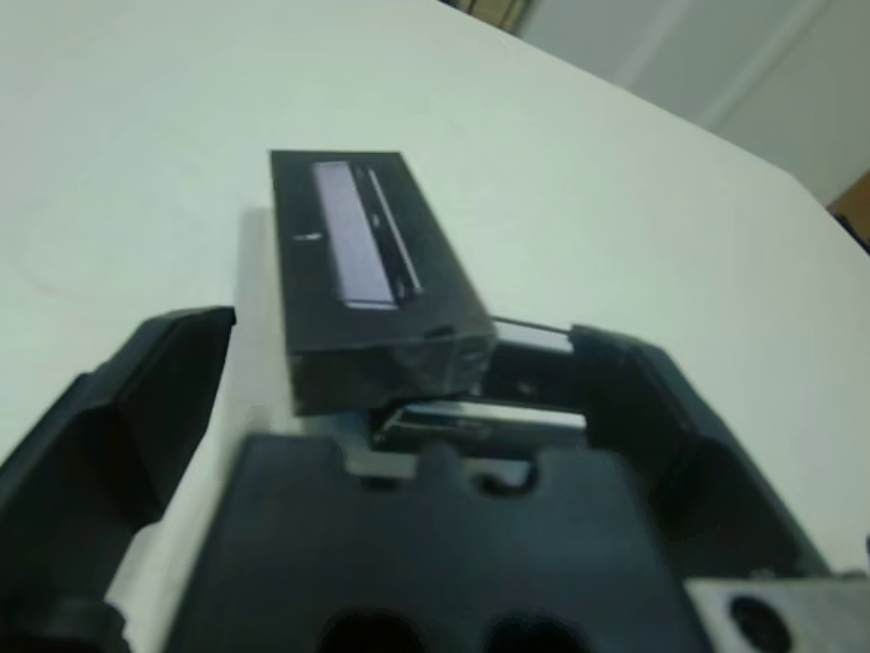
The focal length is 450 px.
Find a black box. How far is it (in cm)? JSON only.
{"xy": [388, 322], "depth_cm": 11.5}
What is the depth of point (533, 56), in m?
0.511
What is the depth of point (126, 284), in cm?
14.1
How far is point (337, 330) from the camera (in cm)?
11.1
